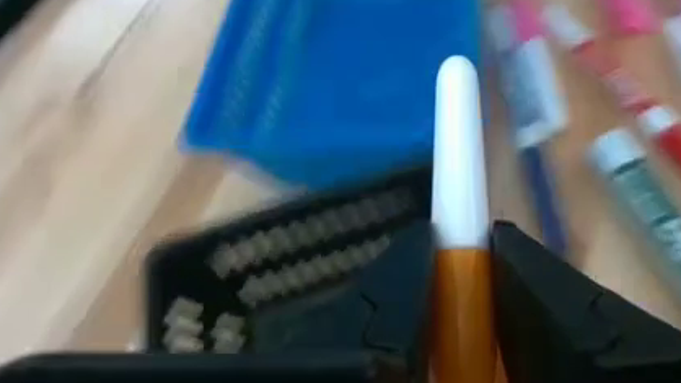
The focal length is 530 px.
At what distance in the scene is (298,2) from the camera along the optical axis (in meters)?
0.297

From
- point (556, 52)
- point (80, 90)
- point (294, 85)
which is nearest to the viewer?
point (556, 52)

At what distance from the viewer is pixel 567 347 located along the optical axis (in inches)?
2.46

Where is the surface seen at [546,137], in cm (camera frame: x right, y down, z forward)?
(9.3, -2.4, 22.7)

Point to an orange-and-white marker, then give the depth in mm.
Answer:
(458,168), 106 mm

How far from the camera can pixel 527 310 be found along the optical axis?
77 millimetres

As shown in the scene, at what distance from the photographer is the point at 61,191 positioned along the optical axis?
0.305 m

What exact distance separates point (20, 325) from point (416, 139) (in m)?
0.209

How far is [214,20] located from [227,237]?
0.195 metres

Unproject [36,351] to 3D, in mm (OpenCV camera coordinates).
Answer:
(-134, 71, 260)

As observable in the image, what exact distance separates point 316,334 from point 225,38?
0.655 feet

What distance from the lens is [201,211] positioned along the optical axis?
27.0 cm

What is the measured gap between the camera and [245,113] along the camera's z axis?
249mm

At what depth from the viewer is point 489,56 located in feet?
0.857

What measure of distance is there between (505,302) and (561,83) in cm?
18.7

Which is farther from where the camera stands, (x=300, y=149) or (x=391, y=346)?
(x=300, y=149)

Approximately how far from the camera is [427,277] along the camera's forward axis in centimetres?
7.9

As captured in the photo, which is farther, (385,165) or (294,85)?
(294,85)
